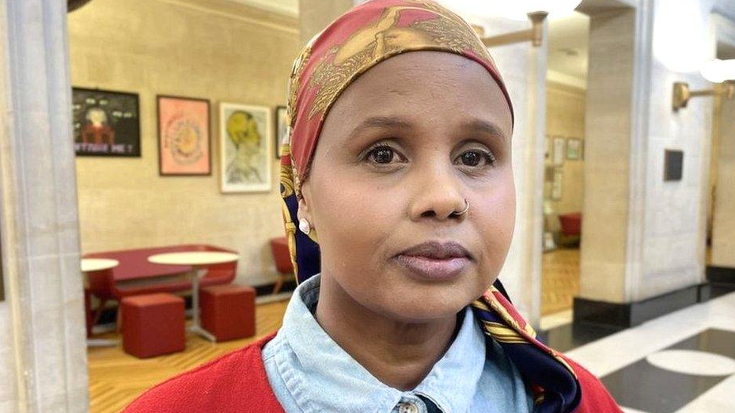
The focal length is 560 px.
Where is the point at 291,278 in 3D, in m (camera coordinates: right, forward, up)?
(-1.12, 8.28, -1.06)

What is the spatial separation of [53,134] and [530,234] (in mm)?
3285

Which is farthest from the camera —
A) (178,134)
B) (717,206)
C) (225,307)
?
(717,206)

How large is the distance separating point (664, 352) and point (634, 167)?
1798mm

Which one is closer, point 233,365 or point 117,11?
point 233,365

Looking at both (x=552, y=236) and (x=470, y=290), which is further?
(x=552, y=236)

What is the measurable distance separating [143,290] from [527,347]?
5980 millimetres

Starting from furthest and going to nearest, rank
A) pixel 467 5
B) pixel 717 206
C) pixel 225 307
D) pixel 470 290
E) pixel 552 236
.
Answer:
pixel 552 236, pixel 717 206, pixel 225 307, pixel 467 5, pixel 470 290

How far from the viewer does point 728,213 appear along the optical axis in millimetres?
8590

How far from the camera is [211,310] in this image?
577cm

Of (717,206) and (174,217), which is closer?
(174,217)

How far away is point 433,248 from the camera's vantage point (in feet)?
2.13

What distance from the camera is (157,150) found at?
694cm

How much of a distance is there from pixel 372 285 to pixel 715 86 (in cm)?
773

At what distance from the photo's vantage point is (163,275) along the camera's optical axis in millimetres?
6650

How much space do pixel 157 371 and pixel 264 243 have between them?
3466 mm

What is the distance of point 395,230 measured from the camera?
0.65 m

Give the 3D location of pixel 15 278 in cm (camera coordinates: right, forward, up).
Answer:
(-143, 229, -29)

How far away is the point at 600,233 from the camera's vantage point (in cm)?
581

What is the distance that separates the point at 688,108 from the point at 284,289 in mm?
5710

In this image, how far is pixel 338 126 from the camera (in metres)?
0.70

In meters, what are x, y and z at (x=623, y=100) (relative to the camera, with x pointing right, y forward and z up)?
(2.52, 5.54, 1.05)

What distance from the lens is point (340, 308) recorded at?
0.78m
